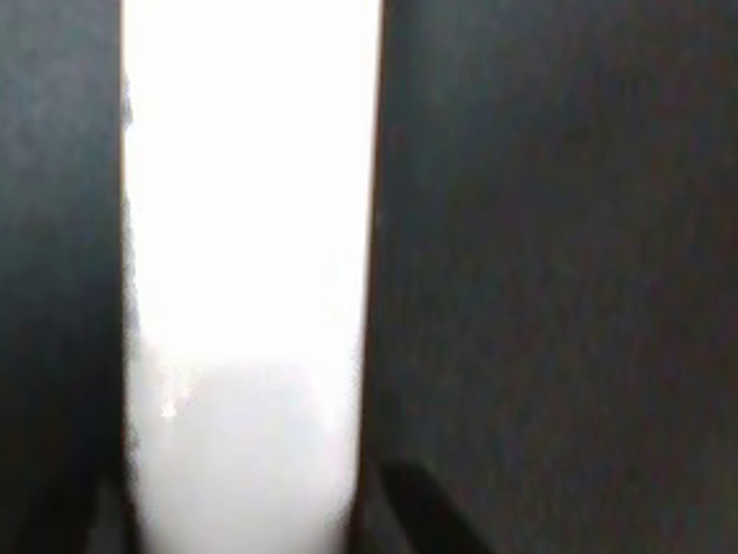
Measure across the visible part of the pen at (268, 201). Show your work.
Physical size ~ 1.7 cm
Opposite edges: (121, 201), (371, 201)
Size in pixels = 371 - 121 = 250 px
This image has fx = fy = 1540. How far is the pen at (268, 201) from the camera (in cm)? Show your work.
Depth = focal length * physical size / size in pixels = 1540 * 1.7 / 250 = 10.5 cm
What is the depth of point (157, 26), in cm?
9.8
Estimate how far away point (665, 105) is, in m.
0.112
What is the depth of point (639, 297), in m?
0.117
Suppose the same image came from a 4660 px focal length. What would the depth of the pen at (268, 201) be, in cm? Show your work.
Depth = focal length * physical size / size in pixels = 4660 * 1.7 / 250 = 31.7 cm
